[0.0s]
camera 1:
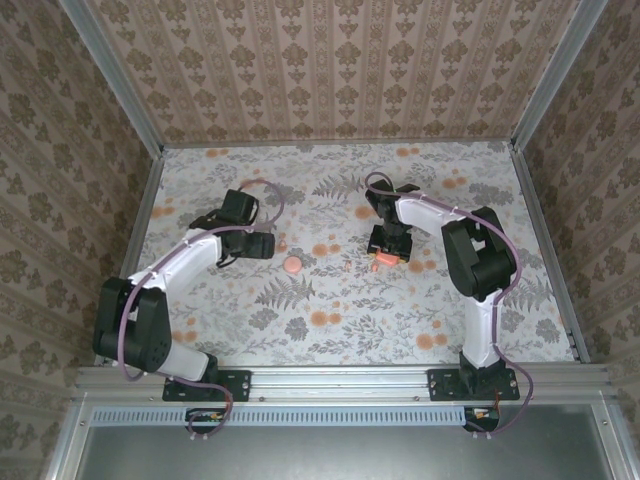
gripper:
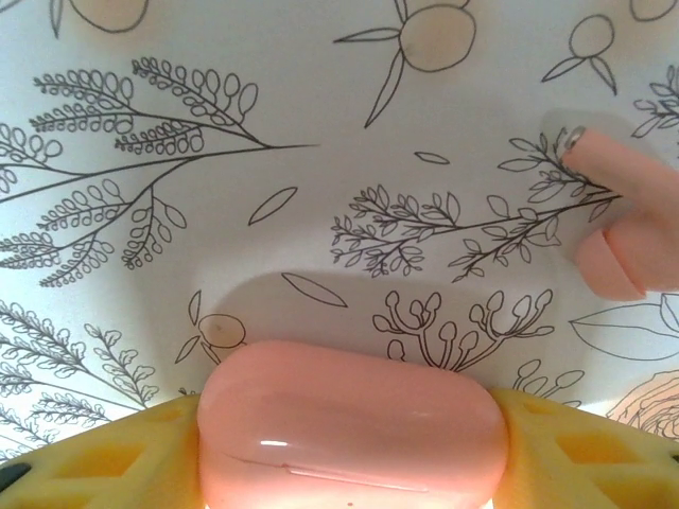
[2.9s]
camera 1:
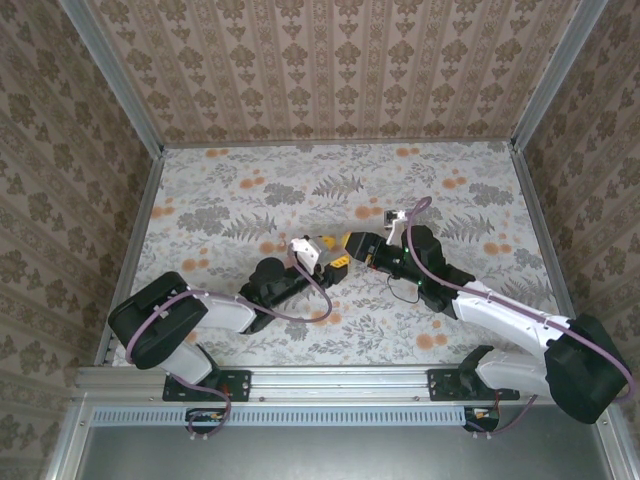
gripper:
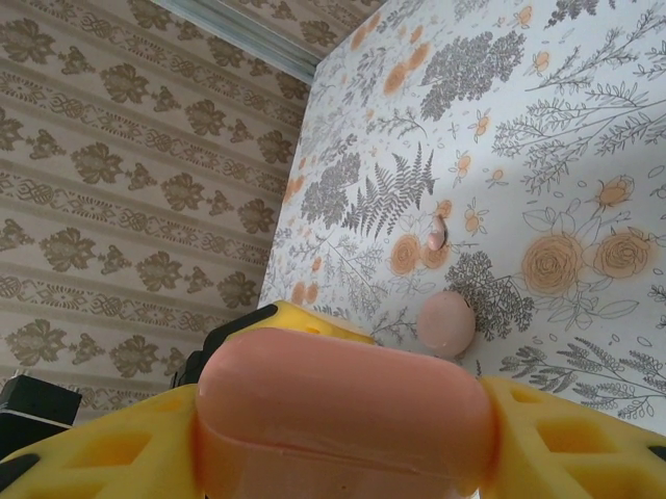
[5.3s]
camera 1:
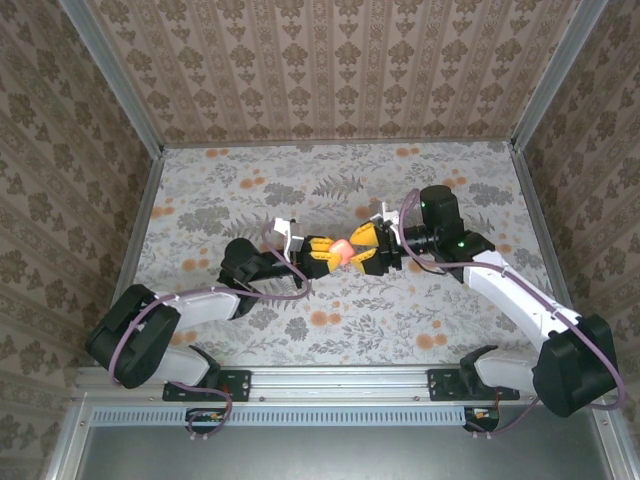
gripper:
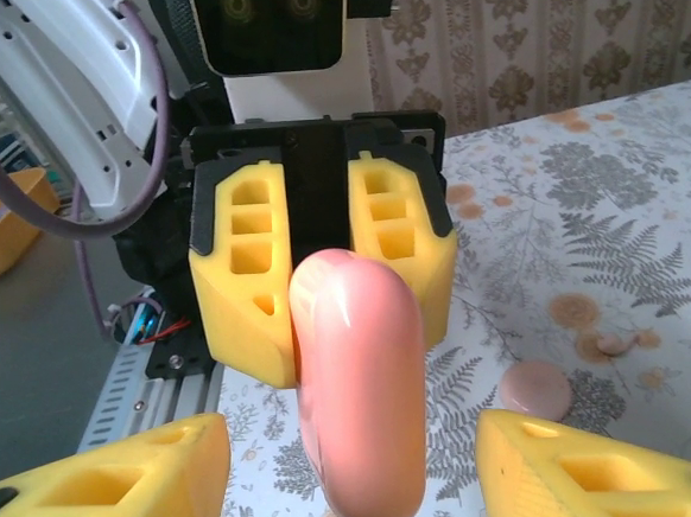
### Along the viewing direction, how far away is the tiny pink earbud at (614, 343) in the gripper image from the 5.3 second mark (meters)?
It's 0.358 m away.

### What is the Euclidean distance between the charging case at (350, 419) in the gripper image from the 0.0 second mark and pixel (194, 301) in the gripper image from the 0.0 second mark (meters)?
About 0.038 m, straight-line.

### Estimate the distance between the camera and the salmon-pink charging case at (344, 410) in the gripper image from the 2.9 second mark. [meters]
Estimated at 0.073 m.

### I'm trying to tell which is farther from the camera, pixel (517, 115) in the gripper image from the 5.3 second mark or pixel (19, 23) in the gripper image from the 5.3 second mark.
It's pixel (517, 115) in the gripper image from the 5.3 second mark.

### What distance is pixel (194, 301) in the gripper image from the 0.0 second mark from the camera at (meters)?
Looks like 0.082 m.

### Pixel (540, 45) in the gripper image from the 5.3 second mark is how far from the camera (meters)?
Its depth is about 0.668 m.

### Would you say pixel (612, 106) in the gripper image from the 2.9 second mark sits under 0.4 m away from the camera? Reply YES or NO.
YES.

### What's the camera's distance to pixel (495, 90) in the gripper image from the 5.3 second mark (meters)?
0.709 m, roughly.

